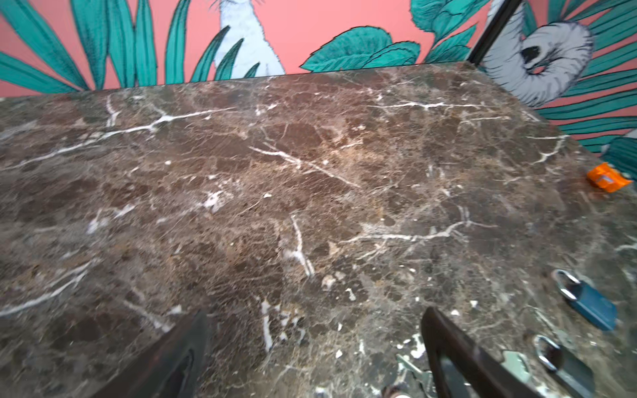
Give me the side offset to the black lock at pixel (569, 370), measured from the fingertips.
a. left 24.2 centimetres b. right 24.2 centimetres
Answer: b
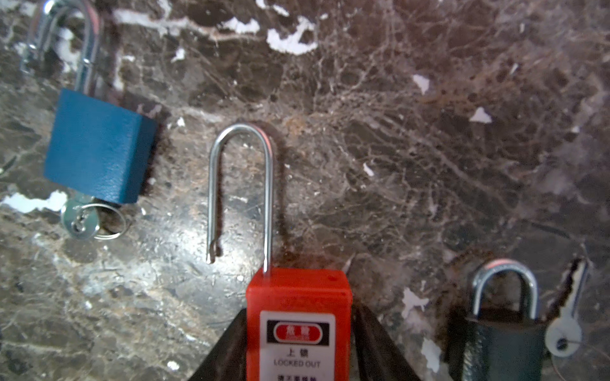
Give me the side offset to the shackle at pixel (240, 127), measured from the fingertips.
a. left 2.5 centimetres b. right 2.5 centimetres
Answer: a
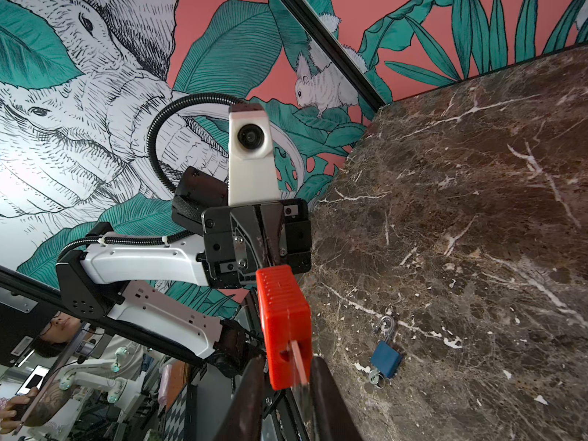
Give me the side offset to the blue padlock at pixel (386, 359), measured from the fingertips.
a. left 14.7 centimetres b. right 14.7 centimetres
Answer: b
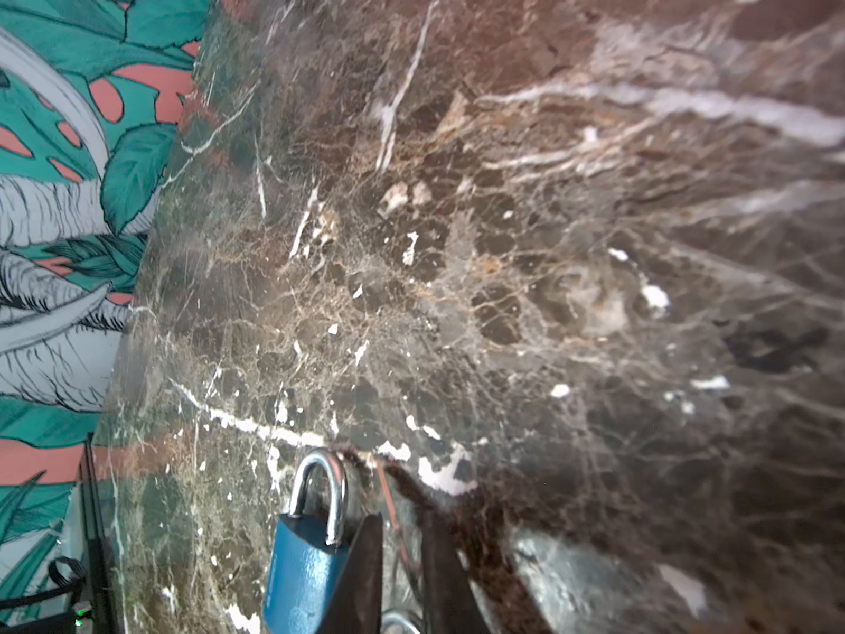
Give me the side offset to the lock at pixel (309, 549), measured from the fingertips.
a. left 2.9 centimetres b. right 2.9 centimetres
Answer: a
